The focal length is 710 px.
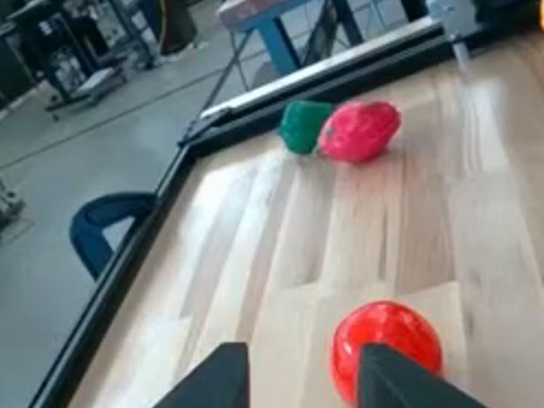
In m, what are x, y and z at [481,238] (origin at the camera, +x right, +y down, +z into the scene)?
(0.123, 0.020, 0.422)

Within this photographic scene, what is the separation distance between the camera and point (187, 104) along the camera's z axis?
476.2cm

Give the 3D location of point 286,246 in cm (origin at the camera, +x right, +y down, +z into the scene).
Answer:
(1.0, 3.2, 52.1)

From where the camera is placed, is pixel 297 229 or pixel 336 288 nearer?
pixel 336 288

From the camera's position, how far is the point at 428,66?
0.722 meters

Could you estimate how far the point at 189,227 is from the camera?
639 mm

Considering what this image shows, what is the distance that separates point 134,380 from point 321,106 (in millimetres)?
321

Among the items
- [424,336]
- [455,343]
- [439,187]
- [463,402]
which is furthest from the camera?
[439,187]

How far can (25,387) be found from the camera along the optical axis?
247.0 centimetres

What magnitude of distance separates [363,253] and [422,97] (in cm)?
24.5

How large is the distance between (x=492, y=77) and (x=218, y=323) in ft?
1.089

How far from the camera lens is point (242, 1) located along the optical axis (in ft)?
4.737

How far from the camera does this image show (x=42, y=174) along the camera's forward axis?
5004mm

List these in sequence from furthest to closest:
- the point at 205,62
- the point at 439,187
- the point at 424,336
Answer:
the point at 205,62 > the point at 439,187 > the point at 424,336

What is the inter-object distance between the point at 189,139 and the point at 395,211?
0.388 meters

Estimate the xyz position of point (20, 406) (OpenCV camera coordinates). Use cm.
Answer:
(-86.6, 69.8, 237.4)

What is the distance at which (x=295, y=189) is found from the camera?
608 mm

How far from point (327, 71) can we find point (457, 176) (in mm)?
342

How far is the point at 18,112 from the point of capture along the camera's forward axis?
5.510 metres

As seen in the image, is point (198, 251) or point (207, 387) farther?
point (198, 251)

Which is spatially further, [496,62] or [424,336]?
[496,62]

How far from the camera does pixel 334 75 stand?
0.803m

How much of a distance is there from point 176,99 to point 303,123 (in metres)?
4.426
